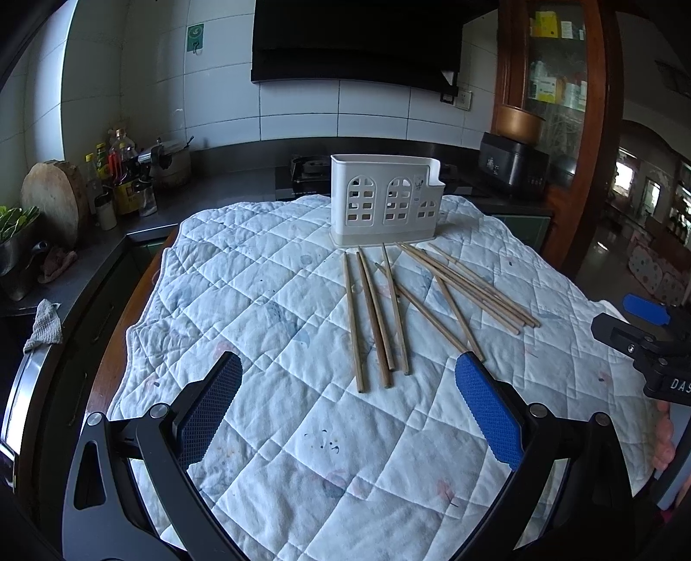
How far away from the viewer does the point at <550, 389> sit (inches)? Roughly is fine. Approximately 8 inches.
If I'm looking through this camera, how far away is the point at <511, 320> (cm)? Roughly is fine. About 31 centimeters.
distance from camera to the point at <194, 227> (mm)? Its depth is about 492 millimeters.
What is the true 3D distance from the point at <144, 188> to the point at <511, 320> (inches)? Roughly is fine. 37 inches
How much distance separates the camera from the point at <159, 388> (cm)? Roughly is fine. Around 20 centimeters.
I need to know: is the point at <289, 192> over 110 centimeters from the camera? No
